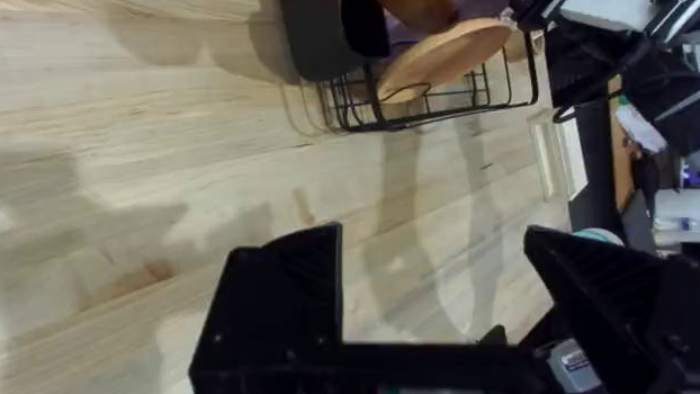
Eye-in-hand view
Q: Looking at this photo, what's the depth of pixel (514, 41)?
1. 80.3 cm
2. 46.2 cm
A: 1. 80.3 cm
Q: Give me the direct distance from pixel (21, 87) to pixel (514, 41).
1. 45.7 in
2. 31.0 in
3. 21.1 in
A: 2. 31.0 in
